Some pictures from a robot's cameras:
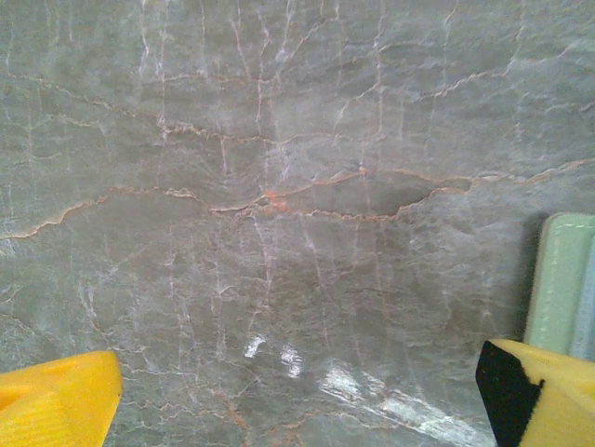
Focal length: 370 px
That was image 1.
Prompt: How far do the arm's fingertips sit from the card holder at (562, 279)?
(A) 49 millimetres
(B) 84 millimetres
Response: (B) 84 millimetres

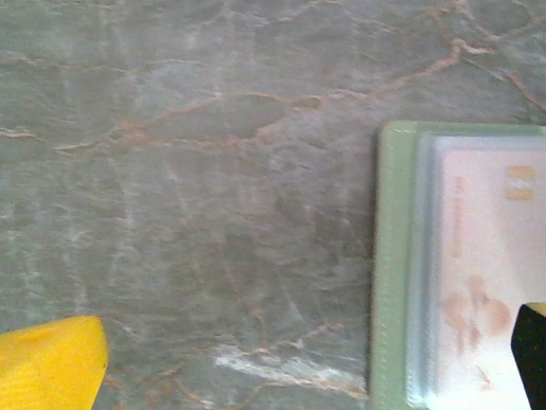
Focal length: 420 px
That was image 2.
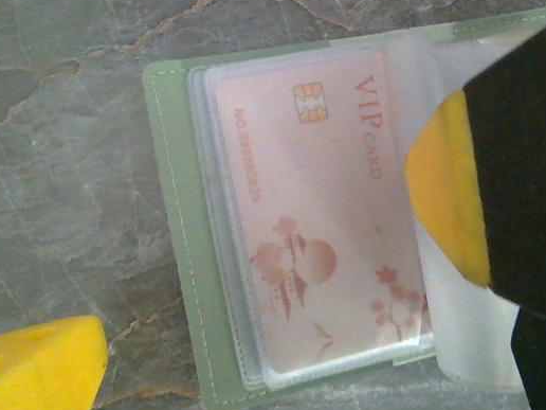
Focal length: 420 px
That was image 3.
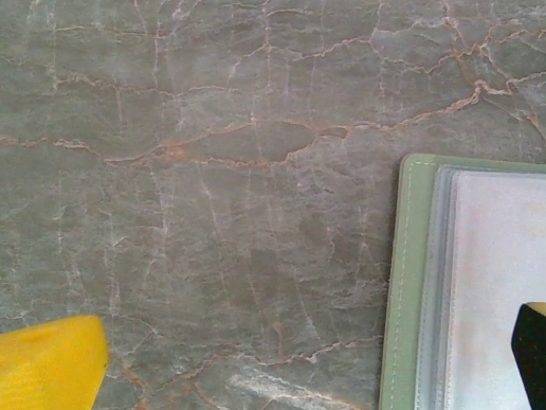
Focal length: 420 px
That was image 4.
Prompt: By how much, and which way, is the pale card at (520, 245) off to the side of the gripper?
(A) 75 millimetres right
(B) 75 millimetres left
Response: (A) 75 millimetres right

